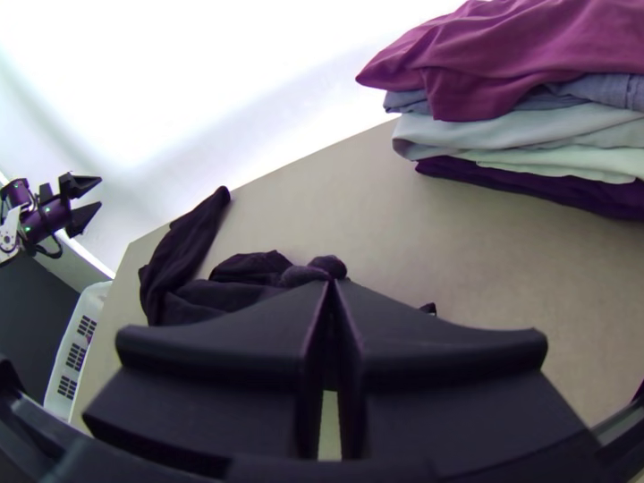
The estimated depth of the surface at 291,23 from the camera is 39.1 centimeters.
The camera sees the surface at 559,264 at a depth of 20.7 centimeters.
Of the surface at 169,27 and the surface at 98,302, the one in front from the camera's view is the surface at 169,27.
